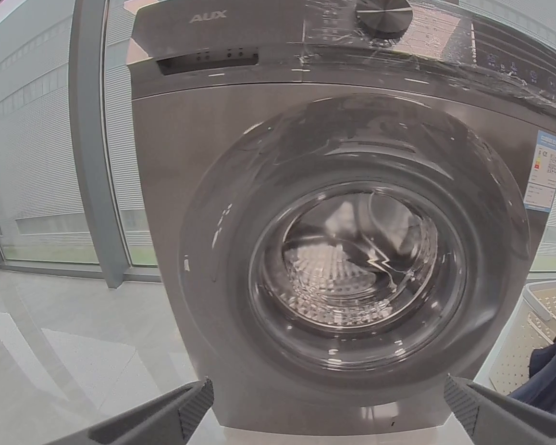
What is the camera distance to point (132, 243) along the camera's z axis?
127.5 centimetres

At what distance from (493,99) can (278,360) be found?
1.577ft

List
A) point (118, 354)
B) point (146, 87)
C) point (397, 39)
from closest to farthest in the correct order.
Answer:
point (397, 39) < point (146, 87) < point (118, 354)

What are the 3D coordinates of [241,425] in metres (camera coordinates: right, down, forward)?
(-0.109, 0.487, 0.496)

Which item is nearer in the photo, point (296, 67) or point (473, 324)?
point (296, 67)

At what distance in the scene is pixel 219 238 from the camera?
11.71 inches

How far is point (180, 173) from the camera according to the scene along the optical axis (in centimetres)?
30.9

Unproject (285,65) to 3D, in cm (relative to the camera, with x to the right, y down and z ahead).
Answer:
(0.3, -16.5, 24.6)

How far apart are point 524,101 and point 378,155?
0.209 metres

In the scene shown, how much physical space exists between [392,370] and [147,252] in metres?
1.294

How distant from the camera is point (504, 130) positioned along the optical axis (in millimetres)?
220

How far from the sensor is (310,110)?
25.7cm

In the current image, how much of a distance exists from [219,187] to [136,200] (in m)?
1.123

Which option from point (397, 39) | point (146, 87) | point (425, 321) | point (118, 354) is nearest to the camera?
point (397, 39)

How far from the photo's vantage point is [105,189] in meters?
1.140

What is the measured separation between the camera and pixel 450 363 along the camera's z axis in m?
0.301

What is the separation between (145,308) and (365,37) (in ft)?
3.946

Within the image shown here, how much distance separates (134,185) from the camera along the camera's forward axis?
116.7 centimetres

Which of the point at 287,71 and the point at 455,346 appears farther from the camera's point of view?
the point at 455,346

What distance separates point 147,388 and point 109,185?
0.963 m

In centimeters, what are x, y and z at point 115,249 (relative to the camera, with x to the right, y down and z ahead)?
(-85.3, 11.9, 121.0)

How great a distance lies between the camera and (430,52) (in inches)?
8.24

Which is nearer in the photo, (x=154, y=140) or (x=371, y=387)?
(x=154, y=140)
